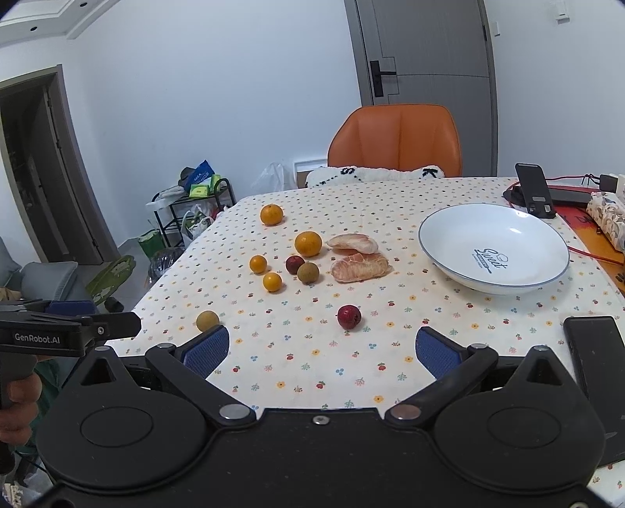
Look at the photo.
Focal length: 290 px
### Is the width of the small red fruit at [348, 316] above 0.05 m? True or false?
false

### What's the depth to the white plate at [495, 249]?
Its depth is about 35.2 cm.

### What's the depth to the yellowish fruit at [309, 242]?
It's 41.0 cm away.

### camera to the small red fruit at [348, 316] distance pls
Roughly 28.6 cm.

